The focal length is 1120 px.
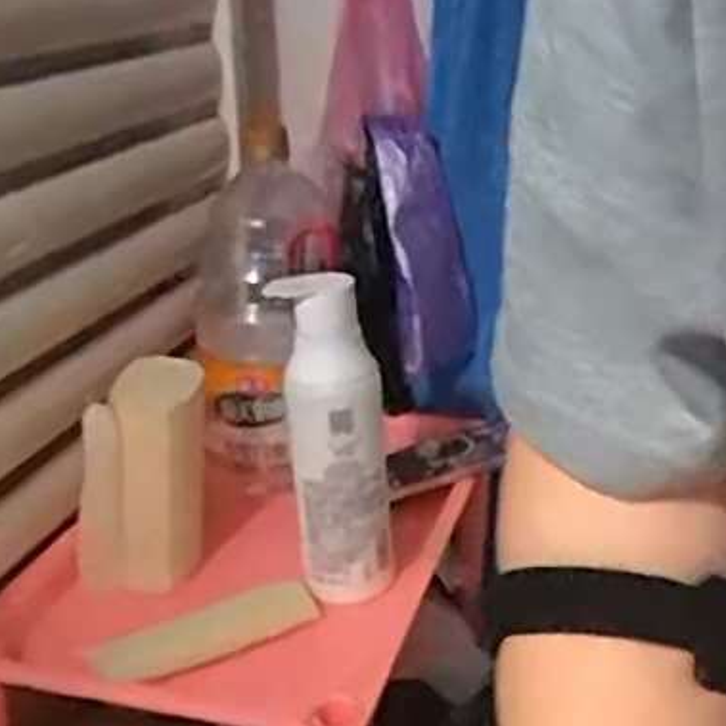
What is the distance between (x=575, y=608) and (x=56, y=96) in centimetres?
61.6

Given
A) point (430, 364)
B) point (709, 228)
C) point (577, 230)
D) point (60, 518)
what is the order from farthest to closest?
point (430, 364) > point (60, 518) > point (577, 230) > point (709, 228)

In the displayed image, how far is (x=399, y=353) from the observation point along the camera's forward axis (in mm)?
1003

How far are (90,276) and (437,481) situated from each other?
31.3 cm

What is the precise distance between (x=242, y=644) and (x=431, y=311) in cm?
37.5

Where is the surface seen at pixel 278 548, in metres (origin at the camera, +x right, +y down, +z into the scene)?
(-0.066, 0.147, 0.893)

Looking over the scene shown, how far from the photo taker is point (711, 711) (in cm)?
32.5

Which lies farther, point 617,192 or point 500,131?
point 500,131

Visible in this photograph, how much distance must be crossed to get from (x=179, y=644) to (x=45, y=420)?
0.187 metres

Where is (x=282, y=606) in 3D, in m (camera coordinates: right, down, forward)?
(-0.055, 0.169, 0.783)

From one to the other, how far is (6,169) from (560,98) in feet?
1.840

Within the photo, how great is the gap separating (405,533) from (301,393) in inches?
7.90

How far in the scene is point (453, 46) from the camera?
1024 millimetres

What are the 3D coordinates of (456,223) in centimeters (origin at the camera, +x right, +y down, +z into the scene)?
(8.6, -12.8, 102.3)

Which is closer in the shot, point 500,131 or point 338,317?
point 338,317

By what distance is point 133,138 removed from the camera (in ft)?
3.006

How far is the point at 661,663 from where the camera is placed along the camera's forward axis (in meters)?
0.323

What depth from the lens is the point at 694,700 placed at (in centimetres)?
32.4

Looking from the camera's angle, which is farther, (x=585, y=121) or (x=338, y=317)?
(x=338, y=317)

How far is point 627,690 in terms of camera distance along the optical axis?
1.049 feet

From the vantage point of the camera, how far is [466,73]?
102.4cm

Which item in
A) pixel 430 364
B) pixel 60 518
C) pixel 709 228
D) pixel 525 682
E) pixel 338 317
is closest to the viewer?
pixel 709 228

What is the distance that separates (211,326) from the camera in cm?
97.0
